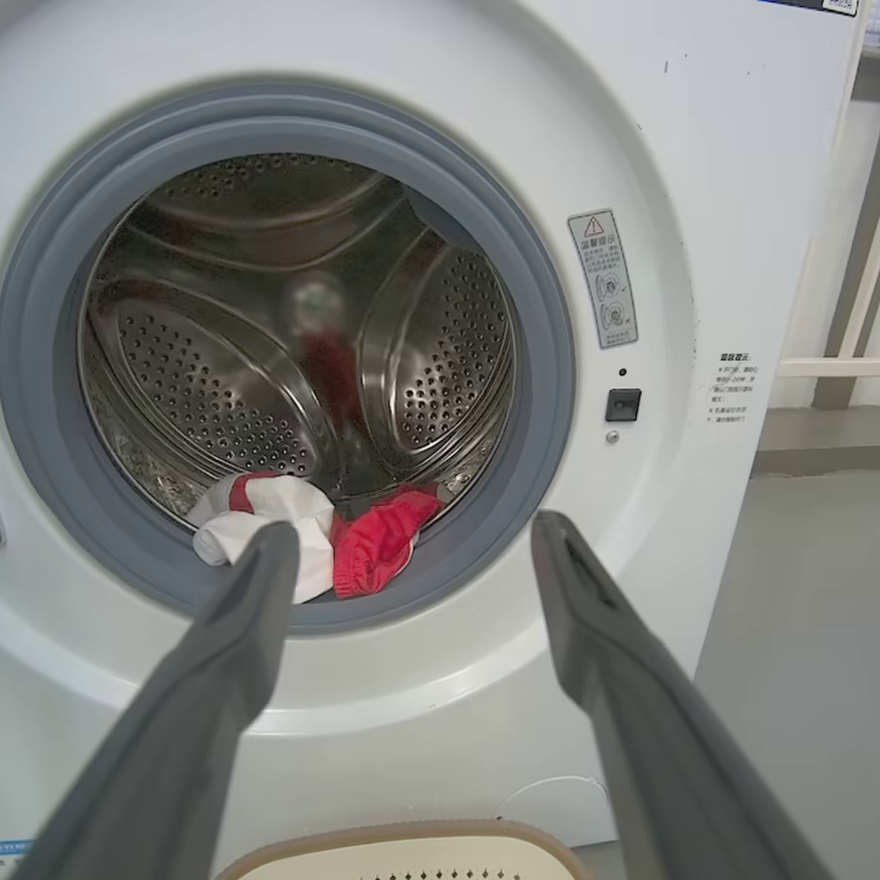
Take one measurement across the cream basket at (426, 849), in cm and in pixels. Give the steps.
Real span ~ 21.5 cm
Endpoints: (260, 849), (568, 849)
Span in pixels = 568 - 260 = 308 px
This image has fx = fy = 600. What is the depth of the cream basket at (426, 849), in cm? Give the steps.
Depth = focal length * real span / span in pixels = 600 * 21.5 / 308 = 41.9 cm
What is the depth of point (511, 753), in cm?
45.2
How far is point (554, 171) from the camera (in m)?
0.308
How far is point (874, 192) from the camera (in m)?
1.202
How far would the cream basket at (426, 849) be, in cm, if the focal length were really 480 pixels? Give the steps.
Depth = focal length * real span / span in pixels = 480 * 21.5 / 308 = 33.5 cm
